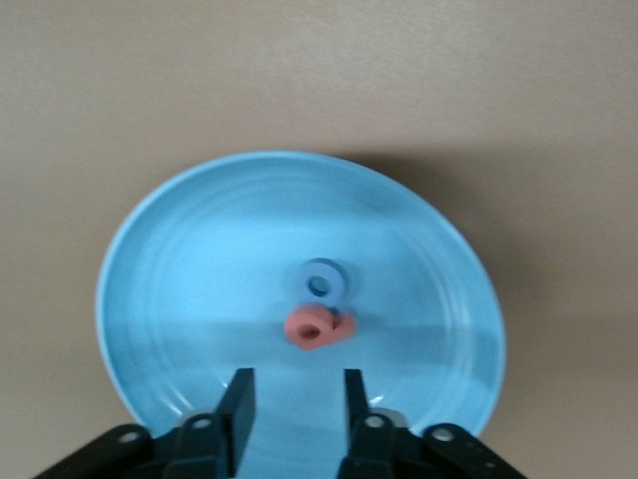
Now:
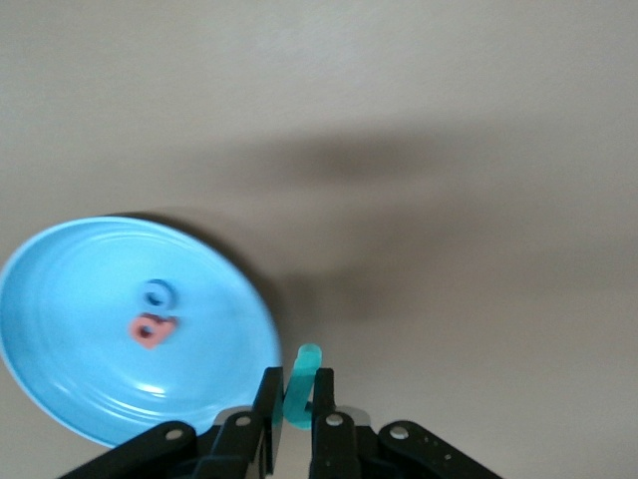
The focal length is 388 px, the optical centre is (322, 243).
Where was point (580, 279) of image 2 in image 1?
out of view
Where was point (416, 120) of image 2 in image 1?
out of view
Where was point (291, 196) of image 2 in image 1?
[551, 147]
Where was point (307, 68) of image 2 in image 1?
out of view
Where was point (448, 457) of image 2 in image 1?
on the gripper
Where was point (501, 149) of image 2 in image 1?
out of view
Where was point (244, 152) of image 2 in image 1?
[496, 73]
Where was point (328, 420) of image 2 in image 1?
on the gripper
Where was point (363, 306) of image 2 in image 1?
[612, 324]
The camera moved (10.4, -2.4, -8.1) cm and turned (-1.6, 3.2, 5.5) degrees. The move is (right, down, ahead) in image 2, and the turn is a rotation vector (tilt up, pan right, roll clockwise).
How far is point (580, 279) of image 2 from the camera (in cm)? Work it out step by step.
Match in image 1: out of view, so can't triangulate
Depth ≈ 26.1 cm
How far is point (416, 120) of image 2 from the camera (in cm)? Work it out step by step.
Match in image 1: out of view, so can't triangulate
Depth ≈ 23.1 cm
